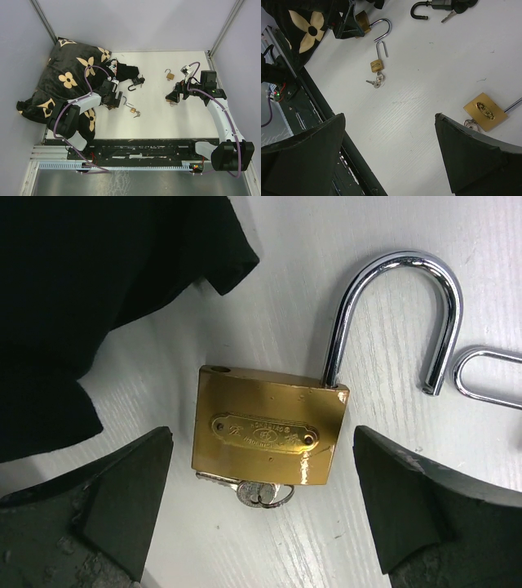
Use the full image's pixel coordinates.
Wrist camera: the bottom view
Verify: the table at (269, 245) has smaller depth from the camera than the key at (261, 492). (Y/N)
Y

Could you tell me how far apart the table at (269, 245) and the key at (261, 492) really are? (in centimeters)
Approximately 11.6 centimeters

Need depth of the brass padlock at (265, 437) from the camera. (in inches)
Approximately 5.6 inches

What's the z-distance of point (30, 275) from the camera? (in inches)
Approximately 2.6 inches

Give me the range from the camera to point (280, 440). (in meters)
Approximately 0.143 meters

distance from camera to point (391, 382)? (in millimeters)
Approximately 150 millimeters

